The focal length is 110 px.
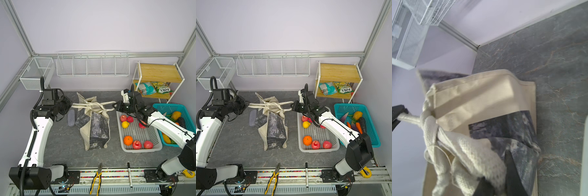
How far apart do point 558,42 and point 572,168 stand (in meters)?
0.32

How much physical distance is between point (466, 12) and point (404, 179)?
2.669ft

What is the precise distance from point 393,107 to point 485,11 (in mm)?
474

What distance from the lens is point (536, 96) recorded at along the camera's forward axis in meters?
0.34

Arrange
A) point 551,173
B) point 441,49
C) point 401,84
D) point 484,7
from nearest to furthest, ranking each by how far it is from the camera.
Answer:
1. point 551,173
2. point 484,7
3. point 401,84
4. point 441,49

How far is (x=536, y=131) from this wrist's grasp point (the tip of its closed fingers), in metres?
0.26

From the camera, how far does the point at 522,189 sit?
58 mm

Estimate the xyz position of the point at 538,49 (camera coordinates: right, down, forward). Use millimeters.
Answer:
(173, -160, 369)

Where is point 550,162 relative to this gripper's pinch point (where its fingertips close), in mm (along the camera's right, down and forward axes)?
(147, 106, 175)

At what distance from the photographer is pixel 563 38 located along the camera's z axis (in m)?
0.31

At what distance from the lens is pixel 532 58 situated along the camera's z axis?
0.38m

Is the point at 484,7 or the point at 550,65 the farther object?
the point at 484,7

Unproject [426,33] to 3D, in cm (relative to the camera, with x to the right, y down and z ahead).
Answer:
(-25.2, -24.3, 45.5)

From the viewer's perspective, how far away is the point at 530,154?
0.789 feet

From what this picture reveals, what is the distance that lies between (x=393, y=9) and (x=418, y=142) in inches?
23.41

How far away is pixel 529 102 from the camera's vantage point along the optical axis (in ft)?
1.11

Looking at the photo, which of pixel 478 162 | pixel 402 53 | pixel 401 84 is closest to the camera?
pixel 478 162

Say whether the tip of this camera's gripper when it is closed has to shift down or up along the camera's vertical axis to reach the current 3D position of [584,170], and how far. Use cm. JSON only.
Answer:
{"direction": "down", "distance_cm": 4.7}

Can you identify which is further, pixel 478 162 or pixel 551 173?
pixel 551 173

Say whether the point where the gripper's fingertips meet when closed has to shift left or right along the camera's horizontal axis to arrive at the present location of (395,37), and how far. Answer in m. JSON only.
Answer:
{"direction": "left", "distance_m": 0.409}

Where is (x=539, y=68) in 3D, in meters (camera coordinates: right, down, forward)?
(0.165, -0.093, 0.352)

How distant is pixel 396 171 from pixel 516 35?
812mm

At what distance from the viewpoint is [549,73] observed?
322mm

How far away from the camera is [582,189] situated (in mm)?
143

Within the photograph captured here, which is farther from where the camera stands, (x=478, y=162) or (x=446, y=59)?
(x=446, y=59)

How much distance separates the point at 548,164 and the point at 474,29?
25.75 inches

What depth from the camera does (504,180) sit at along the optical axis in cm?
6.7
